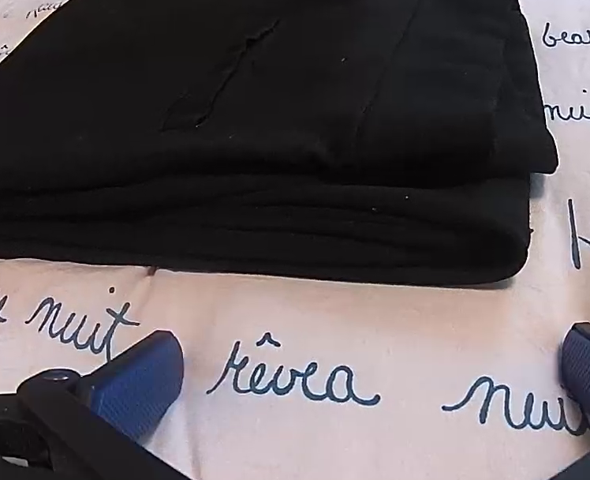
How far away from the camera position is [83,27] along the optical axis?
28.8 centimetres

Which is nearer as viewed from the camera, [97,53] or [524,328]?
[524,328]

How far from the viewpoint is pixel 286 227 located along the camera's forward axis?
163 millimetres

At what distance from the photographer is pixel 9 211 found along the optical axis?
18.4cm

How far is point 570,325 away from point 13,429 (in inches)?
4.84

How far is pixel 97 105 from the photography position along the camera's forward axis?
0.218 meters

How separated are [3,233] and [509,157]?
0.167 m

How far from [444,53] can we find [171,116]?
0.328ft

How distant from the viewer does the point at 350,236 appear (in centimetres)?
15.8

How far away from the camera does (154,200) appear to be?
17.1cm

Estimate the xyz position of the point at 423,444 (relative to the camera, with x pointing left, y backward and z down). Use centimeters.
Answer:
(-2.6, -11.8, 4.4)

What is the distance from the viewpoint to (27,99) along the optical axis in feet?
0.776

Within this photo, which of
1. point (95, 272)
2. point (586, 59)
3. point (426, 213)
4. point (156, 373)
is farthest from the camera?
point (586, 59)

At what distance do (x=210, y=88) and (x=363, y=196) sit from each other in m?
0.082

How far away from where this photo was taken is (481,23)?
21.6cm

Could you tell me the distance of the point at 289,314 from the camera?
151mm

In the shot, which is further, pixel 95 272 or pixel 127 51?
pixel 127 51

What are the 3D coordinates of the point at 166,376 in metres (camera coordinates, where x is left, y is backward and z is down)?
(0.030, -0.130, 0.031)

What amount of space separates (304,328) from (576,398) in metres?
0.068

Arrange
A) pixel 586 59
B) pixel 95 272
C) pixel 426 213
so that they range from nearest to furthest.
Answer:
pixel 426 213 < pixel 95 272 < pixel 586 59

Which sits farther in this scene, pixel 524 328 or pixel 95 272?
pixel 95 272

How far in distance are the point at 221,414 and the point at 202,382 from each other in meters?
0.011

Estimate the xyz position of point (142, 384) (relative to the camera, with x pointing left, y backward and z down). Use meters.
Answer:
(0.030, -0.110, 0.028)
